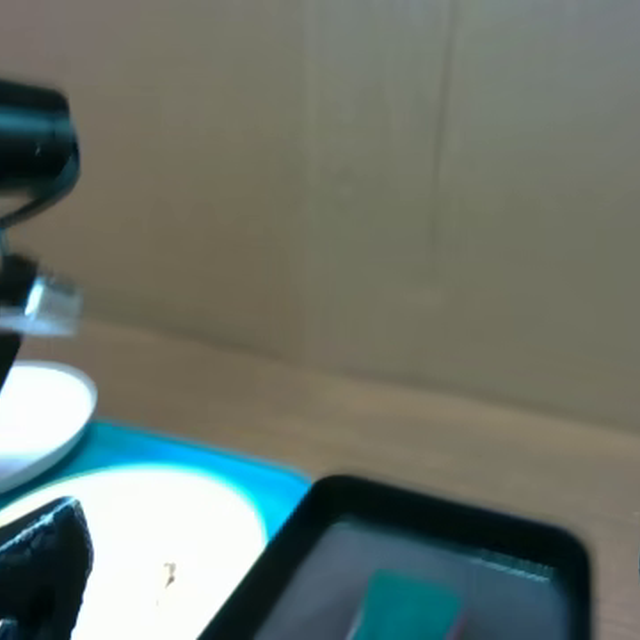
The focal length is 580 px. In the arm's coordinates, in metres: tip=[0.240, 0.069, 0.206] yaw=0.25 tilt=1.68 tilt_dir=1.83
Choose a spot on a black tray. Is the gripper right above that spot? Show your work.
Black tray: pixel (365, 527)
Spot straight below the gripper: below the image
Offset right in the image: about 0.013 m
Offset up in the image: about 0.268 m
Image right, in the arm's axes = (cos(yaw), sin(yaw)) = (cos(0.25), sin(0.25)) = (0.969, 0.247)
Image up, in the arm's axes = (-sin(yaw), cos(yaw)) = (-0.247, 0.969)
Move = offset right * image right + offset up * image up = 0.013 * (0.969, 0.247) + 0.268 * (-0.247, 0.969) = (-0.054, 0.263) m
Target = tip + move = (0.240, 0.069) + (-0.054, 0.263) = (0.186, 0.332) m
Length of the move = sqrt((-0.054)^2 + 0.263^2) = 0.268 m
Lined up (within 0.02 m)? 0.268 >= 0.02, so no
